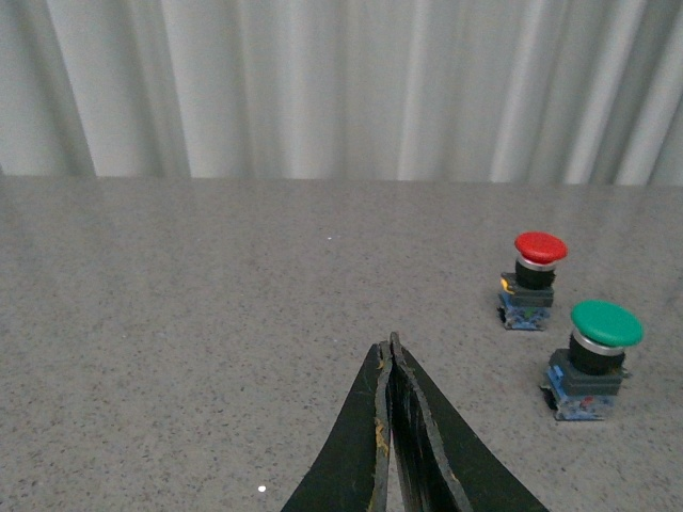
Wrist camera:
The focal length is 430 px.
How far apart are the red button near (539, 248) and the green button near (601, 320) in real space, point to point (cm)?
8.7 cm.
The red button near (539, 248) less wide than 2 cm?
No.
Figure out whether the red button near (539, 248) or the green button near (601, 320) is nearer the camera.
The green button.
